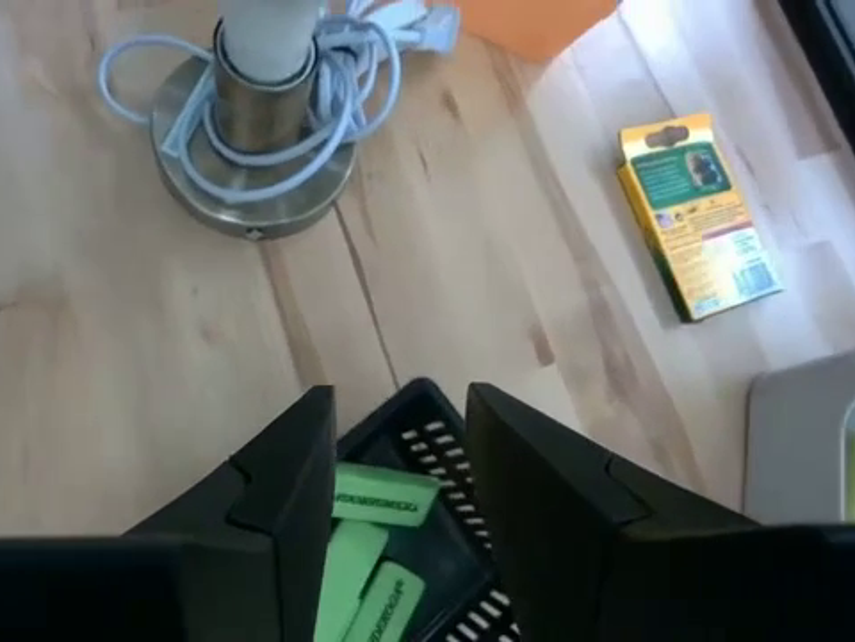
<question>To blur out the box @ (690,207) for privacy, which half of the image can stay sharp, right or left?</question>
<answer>left</answer>
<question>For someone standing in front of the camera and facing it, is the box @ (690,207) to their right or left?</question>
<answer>left</answer>
